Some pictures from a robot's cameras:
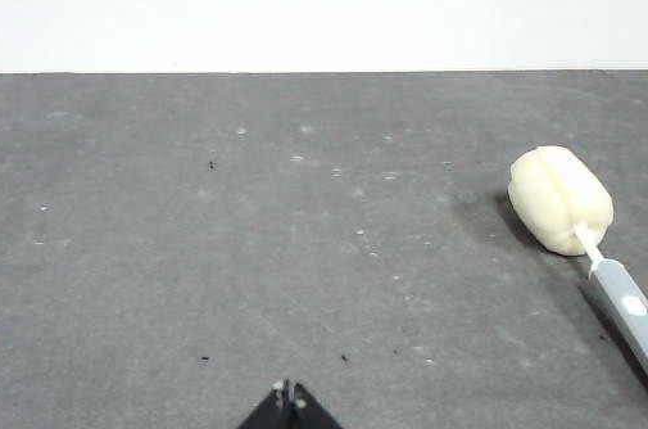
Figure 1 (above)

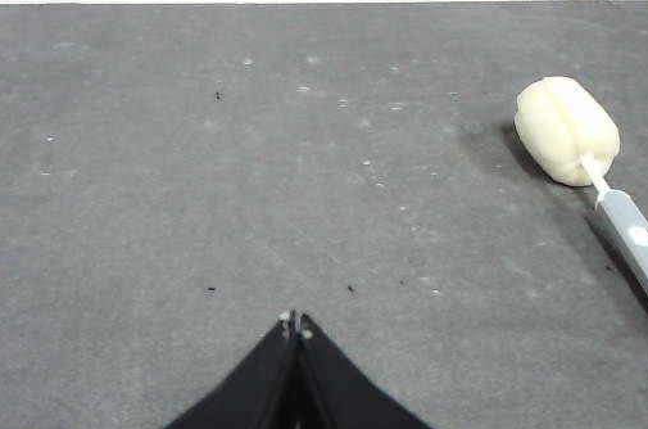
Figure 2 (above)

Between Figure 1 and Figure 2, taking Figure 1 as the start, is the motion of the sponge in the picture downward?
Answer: no
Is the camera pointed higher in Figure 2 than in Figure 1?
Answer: no
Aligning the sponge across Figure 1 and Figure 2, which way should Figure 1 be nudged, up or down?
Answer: up
